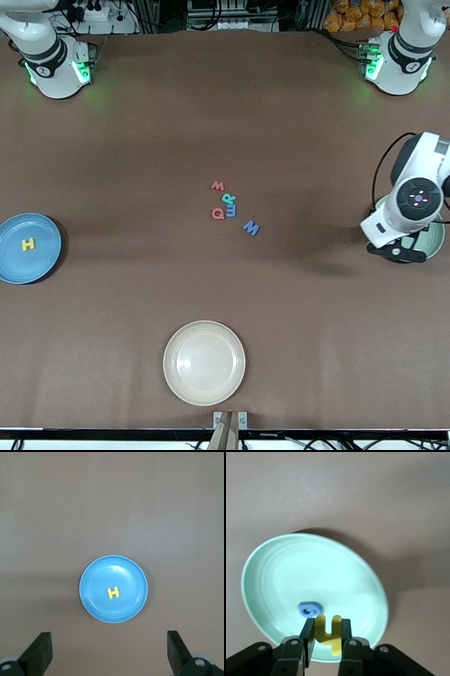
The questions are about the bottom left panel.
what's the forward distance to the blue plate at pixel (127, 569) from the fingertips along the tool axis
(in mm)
Still 419 millimetres.

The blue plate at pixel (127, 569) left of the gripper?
No.

